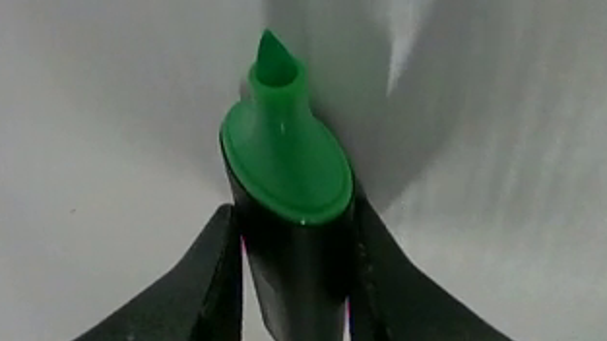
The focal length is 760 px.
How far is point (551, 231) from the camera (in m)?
0.140
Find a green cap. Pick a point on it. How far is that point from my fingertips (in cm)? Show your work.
Where the fingertips would meet: pixel (295, 214), depth ≈ 14.9 cm
Green cap: pixel (282, 154), depth ≈ 12.1 cm
Ahead = object depth - fingertip depth = 12.1 - 14.9 = -2.8 cm
Right of the fingertips ≈ -0.2 cm
Down from the fingertips ≈ -1.3 cm
Total distance = sqrt(ahead^2 + right^2 + down^2) = sqrt((-2.8)^2 + (-0.2)^2 + (-1.3)^2) = 3.1 cm
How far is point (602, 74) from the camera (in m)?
0.108
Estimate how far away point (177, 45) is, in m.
0.129
